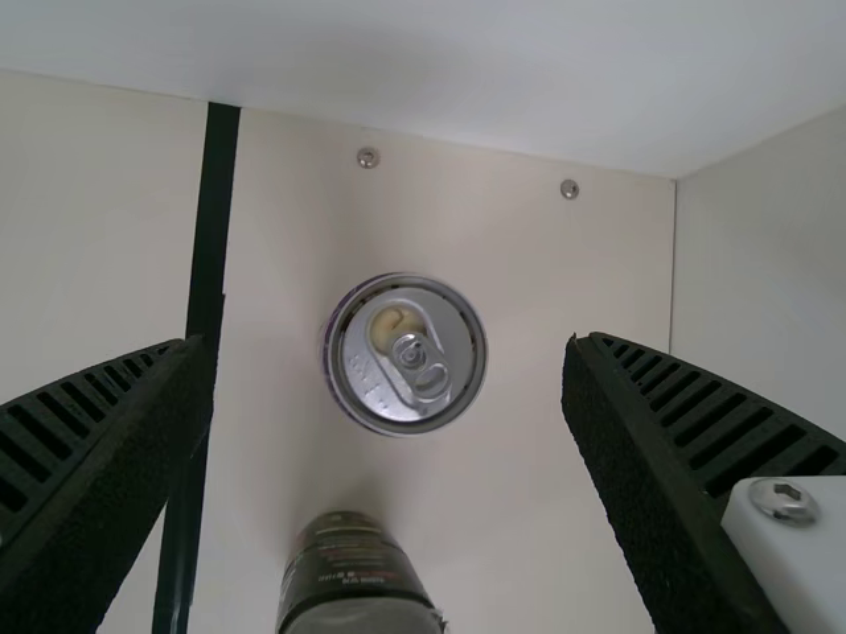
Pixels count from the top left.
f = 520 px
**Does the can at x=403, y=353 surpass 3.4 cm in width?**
yes

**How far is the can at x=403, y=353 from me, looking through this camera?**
0.17 m

